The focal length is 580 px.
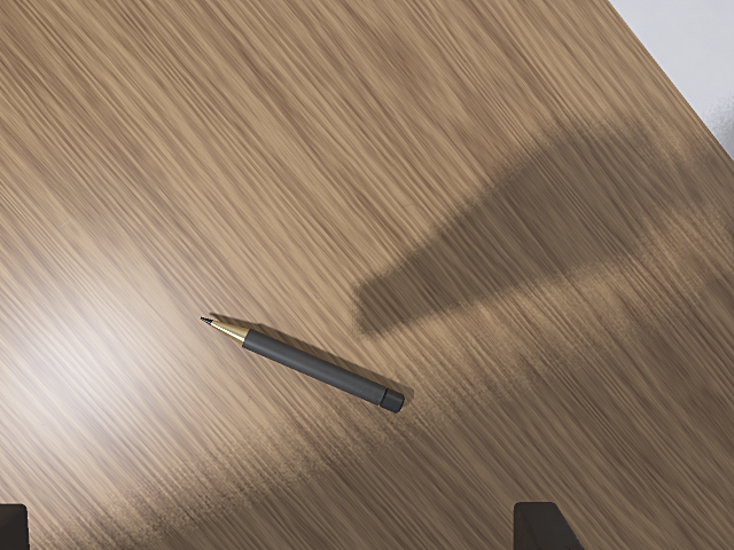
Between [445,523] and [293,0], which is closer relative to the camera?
[293,0]

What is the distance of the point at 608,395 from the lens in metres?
0.25

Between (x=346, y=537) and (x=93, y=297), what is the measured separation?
150mm

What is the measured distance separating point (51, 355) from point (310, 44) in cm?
16.9

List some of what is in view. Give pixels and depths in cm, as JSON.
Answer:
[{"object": "pen", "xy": [312, 366], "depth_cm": 23.7}]

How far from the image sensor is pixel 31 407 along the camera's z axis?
247 millimetres

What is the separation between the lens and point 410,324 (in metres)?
0.24

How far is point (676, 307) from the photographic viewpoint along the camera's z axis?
0.796ft

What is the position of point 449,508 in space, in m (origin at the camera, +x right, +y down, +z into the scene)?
(0.036, 0.101, 0.251)

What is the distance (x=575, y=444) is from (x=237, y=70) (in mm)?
211

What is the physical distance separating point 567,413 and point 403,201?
11.4 cm

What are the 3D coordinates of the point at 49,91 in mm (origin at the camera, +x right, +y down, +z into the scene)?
(-129, -75, 235)

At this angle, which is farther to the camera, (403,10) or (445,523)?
(445,523)

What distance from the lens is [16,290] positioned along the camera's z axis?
243 millimetres

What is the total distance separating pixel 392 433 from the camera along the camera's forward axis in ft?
0.81

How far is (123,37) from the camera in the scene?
0.23m

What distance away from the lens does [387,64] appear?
234 millimetres
